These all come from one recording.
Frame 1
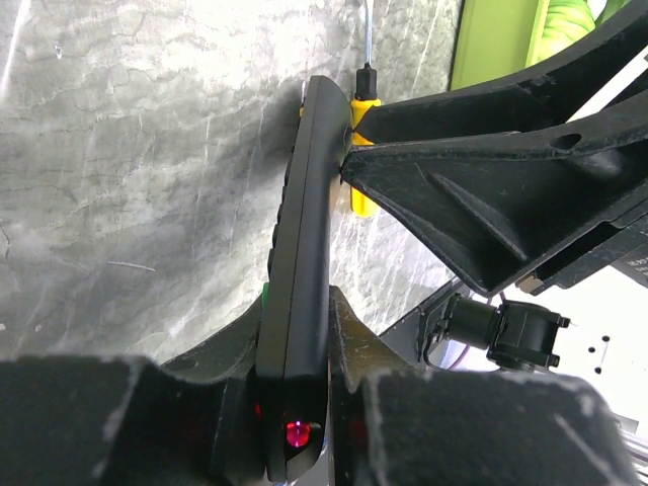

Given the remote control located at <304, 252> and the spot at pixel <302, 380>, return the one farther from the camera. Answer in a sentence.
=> Of the remote control located at <304, 252> and the spot at pixel <302, 380>, the more distant from the viewpoint is the remote control located at <304, 252>.
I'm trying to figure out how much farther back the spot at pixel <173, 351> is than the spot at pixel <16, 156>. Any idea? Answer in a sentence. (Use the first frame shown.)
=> From the camera, the spot at pixel <173, 351> is more distant than the spot at pixel <16, 156> by 67 millimeters.
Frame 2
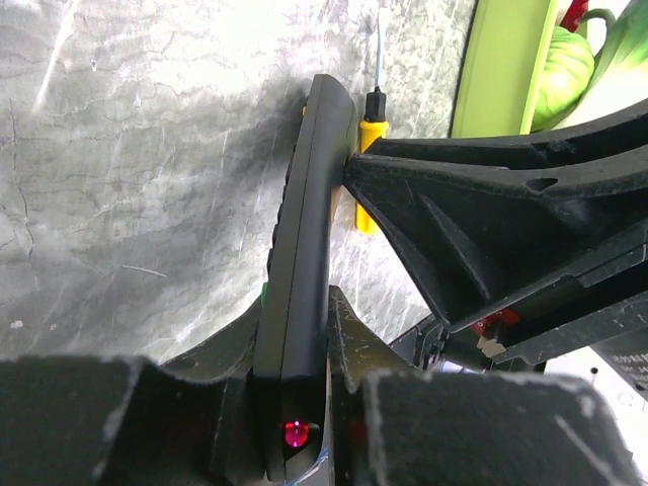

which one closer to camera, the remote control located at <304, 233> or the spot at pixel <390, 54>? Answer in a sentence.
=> Of the two, the remote control located at <304, 233> and the spot at pixel <390, 54>, the one nearest the camera is the remote control located at <304, 233>.
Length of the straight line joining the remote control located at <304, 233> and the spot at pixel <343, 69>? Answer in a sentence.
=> The 3D distance between the remote control located at <304, 233> and the spot at pixel <343, 69> comes to 175 millimeters.
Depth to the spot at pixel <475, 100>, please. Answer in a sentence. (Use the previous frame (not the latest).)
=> The distance between the camera and the spot at pixel <475, 100> comes out to 172 millimeters.
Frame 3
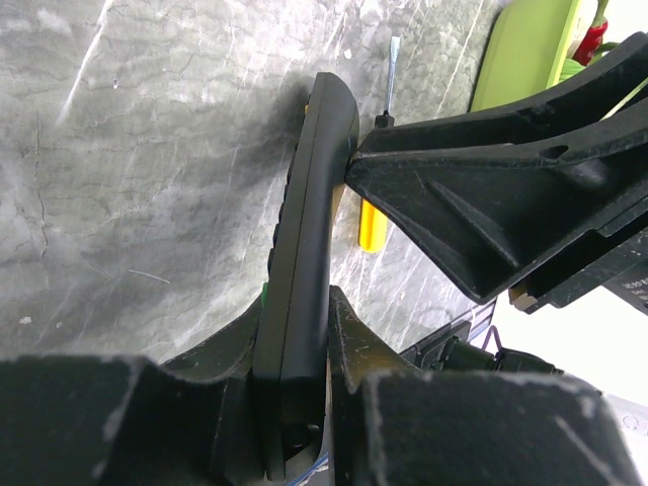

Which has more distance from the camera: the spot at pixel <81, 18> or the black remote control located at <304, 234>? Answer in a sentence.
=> Measured from the camera, the farther of the black remote control located at <304, 234> and the spot at pixel <81, 18> is the spot at pixel <81, 18>.
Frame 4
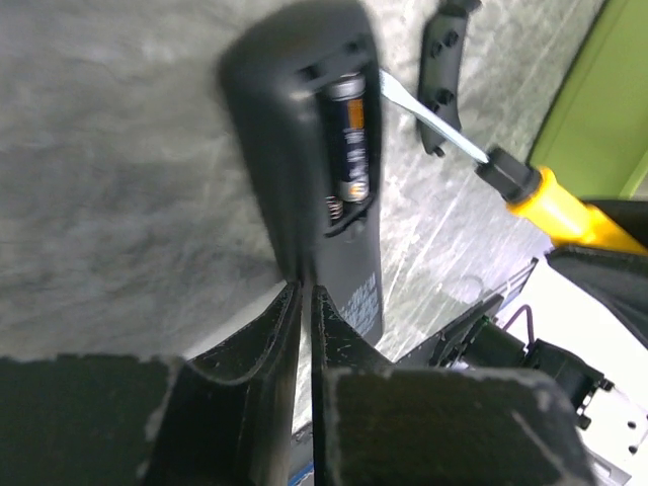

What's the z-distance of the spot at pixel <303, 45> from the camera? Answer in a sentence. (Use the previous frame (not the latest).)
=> The distance between the lens and the spot at pixel <303, 45> is 206 millimeters.
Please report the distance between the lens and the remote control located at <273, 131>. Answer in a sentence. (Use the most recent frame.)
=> The remote control located at <273, 131> sits 99 millimeters from the camera.
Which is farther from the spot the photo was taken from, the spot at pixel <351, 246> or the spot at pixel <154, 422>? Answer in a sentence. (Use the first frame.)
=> Out of the spot at pixel <351, 246> and the spot at pixel <154, 422>, the one further from the camera is the spot at pixel <351, 246>.
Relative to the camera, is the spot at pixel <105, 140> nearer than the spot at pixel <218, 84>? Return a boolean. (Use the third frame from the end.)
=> True
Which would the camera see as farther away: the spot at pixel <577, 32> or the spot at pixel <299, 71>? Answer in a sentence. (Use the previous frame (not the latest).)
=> Measured from the camera, the farther of the spot at pixel <577, 32> and the spot at pixel <299, 71> is the spot at pixel <577, 32>.
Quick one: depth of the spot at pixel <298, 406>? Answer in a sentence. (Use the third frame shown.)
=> The estimated depth of the spot at pixel <298, 406> from the camera is 83 millimeters.
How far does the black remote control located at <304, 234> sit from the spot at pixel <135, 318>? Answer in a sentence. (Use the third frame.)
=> distance from the spot at pixel <135, 318> to the black remote control located at <304, 234> is roughly 107 millimeters
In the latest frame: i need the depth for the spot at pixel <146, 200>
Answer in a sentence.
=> The spot at pixel <146, 200> has a depth from the camera of 99 millimeters.
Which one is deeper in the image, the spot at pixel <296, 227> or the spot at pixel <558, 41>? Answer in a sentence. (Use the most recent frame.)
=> When the spot at pixel <558, 41> and the spot at pixel <296, 227> are compared by camera distance, the farther is the spot at pixel <558, 41>.
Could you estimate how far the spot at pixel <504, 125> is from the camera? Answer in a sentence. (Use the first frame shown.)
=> Seen from the camera, the spot at pixel <504, 125> lies at a depth of 176 millimeters.
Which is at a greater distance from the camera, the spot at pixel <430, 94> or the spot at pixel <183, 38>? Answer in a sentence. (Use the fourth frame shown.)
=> Comparing the spot at pixel <183, 38> and the spot at pixel <430, 94>, the more distant object is the spot at pixel <430, 94>.
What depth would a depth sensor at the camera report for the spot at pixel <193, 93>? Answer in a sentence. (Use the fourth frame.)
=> From where the picture was taken, the spot at pixel <193, 93> is about 94 millimeters away.
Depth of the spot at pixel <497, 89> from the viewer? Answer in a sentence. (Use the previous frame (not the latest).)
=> From where the picture was taken, the spot at pixel <497, 89> is about 385 millimeters away.
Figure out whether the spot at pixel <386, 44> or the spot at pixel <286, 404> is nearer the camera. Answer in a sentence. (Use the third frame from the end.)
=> Looking at the spot at pixel <286, 404> and the spot at pixel <386, 44>, the camera sits closer to the spot at pixel <286, 404>.
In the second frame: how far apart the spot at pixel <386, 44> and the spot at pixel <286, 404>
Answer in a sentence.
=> The segment joining the spot at pixel <386, 44> and the spot at pixel <286, 404> has a length of 266 millimeters.
